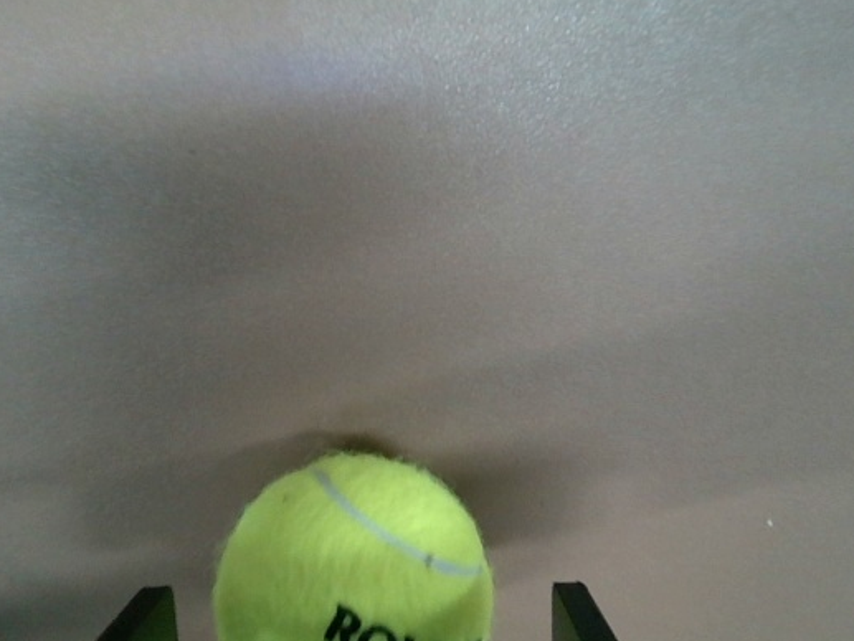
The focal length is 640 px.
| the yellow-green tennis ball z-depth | 13.3 cm. |
